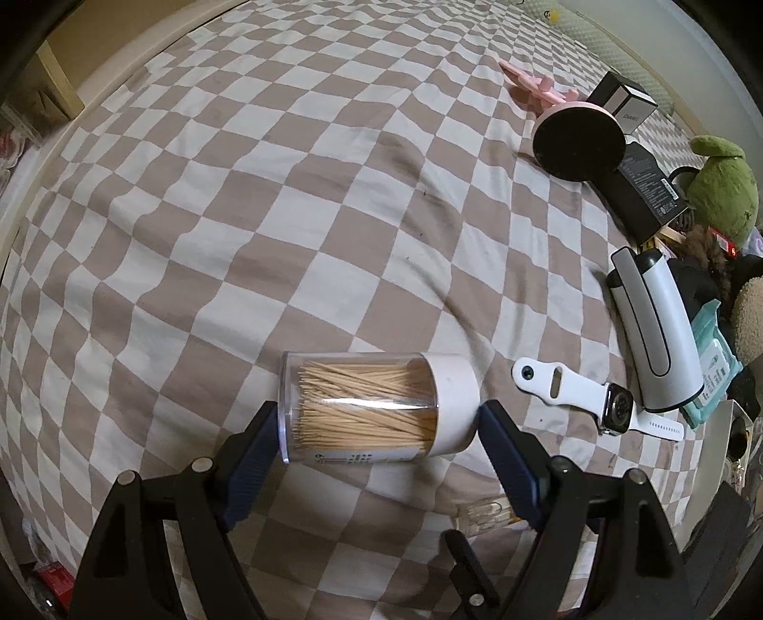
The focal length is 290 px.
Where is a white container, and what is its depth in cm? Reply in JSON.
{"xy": [345, 408], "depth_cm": 11.1}
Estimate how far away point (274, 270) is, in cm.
15.2
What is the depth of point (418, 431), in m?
0.112
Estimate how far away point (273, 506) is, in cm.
12.5
